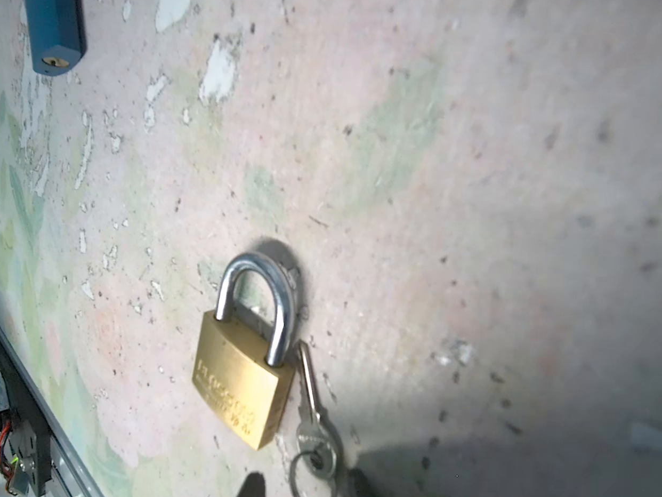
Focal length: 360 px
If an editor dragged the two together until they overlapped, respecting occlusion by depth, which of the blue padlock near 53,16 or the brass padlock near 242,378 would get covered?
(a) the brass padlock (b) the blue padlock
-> (b) the blue padlock
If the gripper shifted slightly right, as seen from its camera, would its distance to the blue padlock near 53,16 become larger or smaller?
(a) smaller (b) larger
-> (b) larger
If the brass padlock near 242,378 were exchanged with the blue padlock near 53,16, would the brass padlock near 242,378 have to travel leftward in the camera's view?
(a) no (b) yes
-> (b) yes
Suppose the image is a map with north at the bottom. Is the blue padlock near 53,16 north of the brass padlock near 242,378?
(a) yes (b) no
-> (b) no
